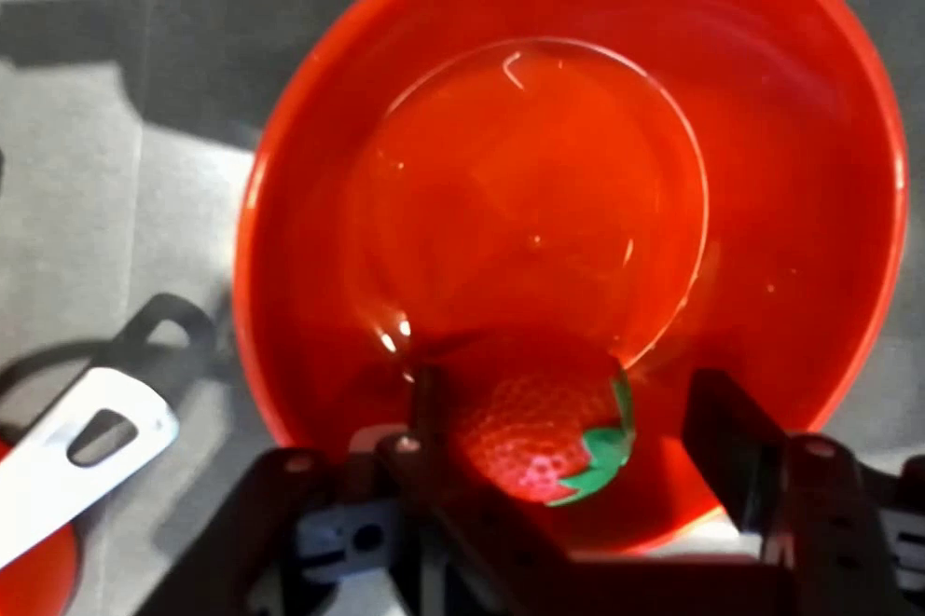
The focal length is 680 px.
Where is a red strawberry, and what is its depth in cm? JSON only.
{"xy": [537, 420], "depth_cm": 14.8}
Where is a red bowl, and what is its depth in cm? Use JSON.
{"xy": [761, 89], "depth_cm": 15.5}
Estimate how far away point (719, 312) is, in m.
0.184
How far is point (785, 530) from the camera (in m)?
0.099
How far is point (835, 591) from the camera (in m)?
0.080
